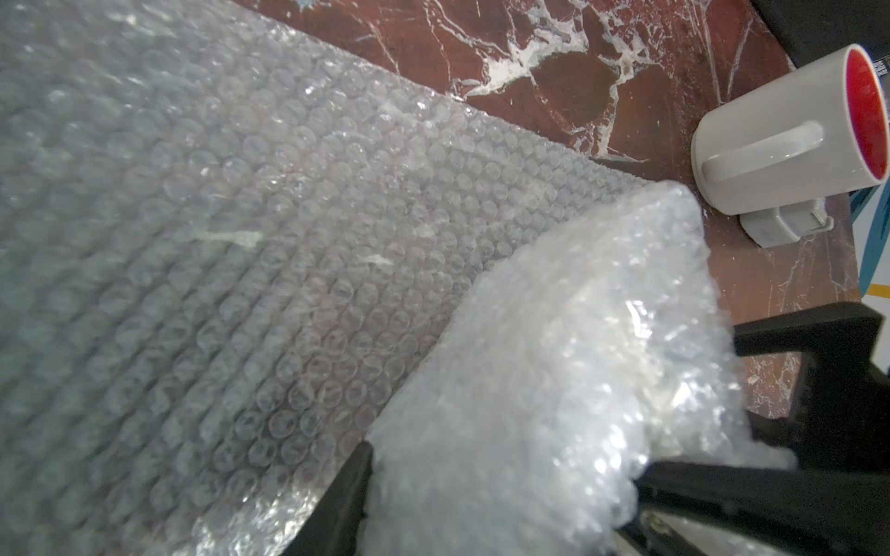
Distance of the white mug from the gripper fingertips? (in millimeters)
261

